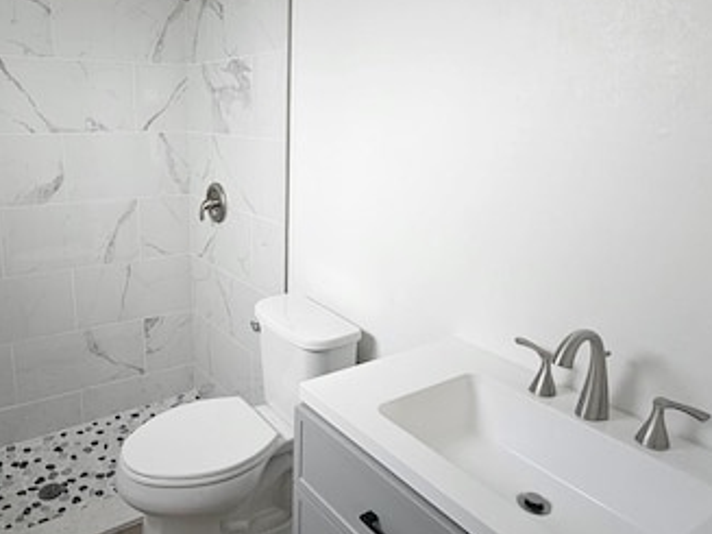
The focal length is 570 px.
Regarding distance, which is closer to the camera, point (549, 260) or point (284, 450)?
point (549, 260)

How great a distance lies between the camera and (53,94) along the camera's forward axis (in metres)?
2.03

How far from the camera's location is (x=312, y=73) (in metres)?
1.75

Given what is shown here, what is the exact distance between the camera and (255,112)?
2003mm

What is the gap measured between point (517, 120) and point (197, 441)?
3.99 ft

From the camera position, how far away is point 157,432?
1.68 m

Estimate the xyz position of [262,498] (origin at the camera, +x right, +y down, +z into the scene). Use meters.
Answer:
(-0.31, 0.73, 1.82)

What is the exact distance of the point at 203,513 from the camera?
1.58 metres

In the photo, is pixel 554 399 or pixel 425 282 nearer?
pixel 554 399

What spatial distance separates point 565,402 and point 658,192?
0.44m

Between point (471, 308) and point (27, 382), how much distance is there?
1.88 meters

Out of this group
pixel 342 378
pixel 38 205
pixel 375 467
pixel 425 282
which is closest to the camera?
pixel 375 467

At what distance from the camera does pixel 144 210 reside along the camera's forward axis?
2.38 metres

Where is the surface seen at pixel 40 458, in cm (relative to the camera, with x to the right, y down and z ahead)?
(-132, 80, 221)

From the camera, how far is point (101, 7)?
2.06 meters

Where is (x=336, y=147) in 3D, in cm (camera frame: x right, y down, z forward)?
(-7, -36, 172)

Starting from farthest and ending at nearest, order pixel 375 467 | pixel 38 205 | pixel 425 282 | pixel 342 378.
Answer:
pixel 38 205 → pixel 425 282 → pixel 342 378 → pixel 375 467

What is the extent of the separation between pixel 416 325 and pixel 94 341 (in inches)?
60.9

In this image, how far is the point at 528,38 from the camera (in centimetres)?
124

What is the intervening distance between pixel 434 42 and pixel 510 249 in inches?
20.6

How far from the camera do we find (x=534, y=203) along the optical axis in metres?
1.29

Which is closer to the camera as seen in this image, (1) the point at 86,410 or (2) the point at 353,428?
(2) the point at 353,428

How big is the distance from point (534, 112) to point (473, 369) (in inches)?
22.2
